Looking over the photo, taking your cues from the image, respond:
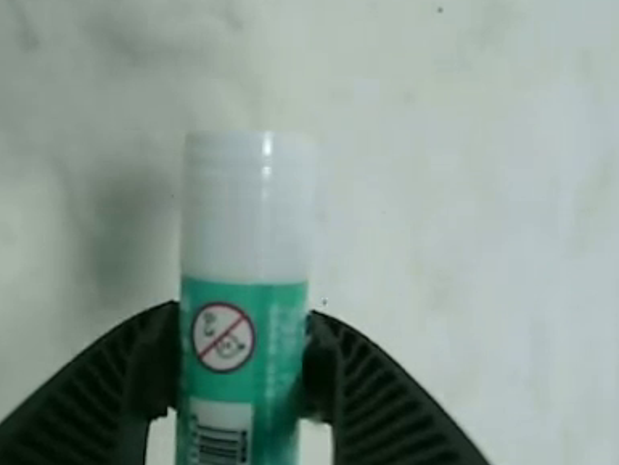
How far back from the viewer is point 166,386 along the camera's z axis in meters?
0.128

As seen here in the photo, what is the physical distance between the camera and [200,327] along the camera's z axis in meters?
0.122

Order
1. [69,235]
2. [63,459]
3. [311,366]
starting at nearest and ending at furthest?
[63,459] → [311,366] → [69,235]

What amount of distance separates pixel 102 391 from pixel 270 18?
0.089 m

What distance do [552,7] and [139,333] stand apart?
0.111 metres

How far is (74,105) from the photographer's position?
6.37 inches

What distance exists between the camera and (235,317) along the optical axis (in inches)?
4.73

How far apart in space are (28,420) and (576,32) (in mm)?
135

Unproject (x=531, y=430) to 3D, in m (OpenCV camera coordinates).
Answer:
(0.057, 0.051, 0.190)

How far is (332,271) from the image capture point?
0.175m

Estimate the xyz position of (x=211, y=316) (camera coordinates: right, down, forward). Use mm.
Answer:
(-16, 14, 121)

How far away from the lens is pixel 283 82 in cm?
16.2

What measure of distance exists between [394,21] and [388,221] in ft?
0.148

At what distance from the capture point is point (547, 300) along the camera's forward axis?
0.589 ft

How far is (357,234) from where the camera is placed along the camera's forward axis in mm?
173

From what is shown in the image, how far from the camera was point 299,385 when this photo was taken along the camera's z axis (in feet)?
0.415

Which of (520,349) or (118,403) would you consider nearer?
(118,403)

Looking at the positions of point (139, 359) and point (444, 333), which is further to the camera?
point (444, 333)

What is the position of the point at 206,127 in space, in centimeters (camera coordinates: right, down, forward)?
(-2.3, -2.4, 16.4)

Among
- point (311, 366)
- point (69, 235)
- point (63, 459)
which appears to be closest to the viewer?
point (63, 459)

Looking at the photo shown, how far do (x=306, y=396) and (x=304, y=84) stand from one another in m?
0.071

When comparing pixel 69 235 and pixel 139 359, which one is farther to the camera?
pixel 69 235
